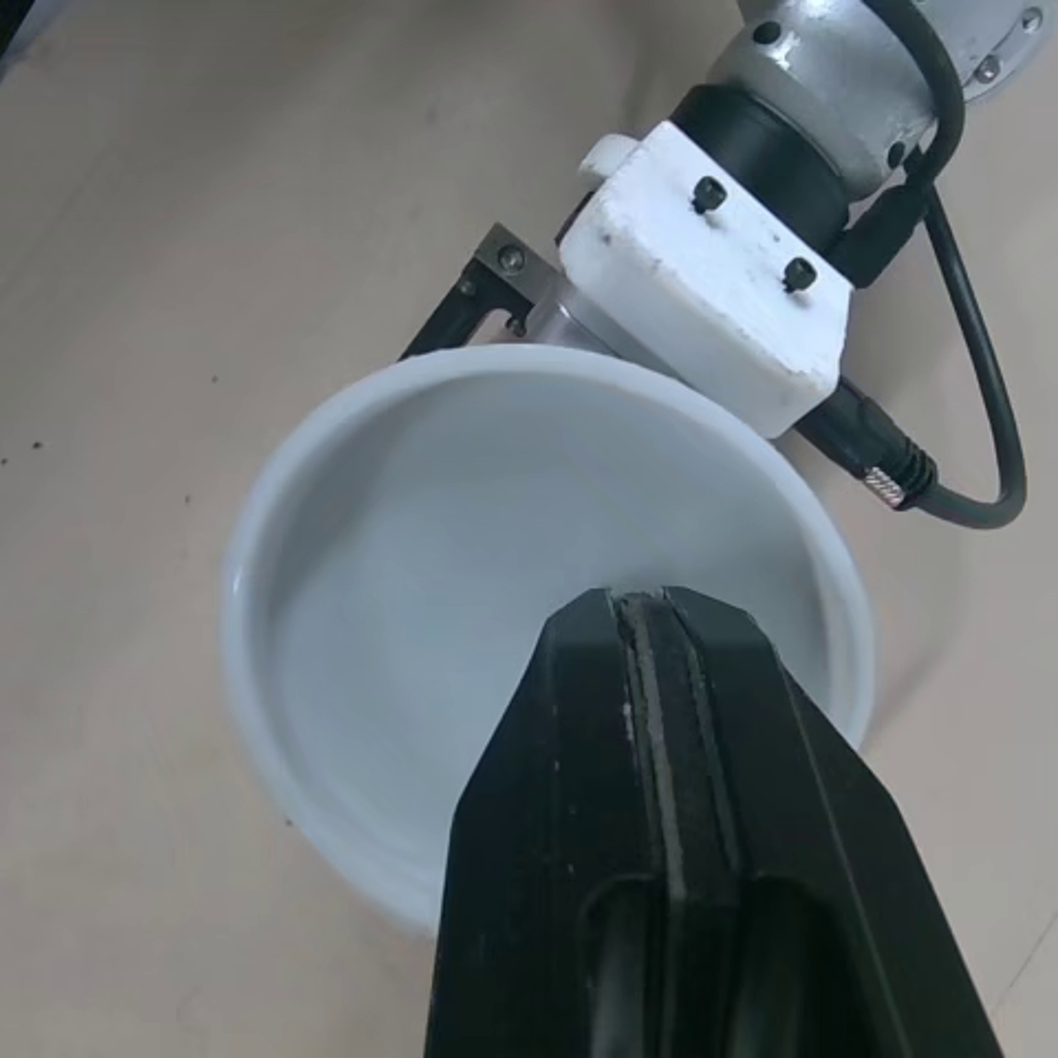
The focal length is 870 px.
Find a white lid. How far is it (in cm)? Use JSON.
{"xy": [435, 598], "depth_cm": 10.1}
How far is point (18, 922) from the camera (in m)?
0.231
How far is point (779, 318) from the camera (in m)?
0.139
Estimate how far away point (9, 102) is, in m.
0.217
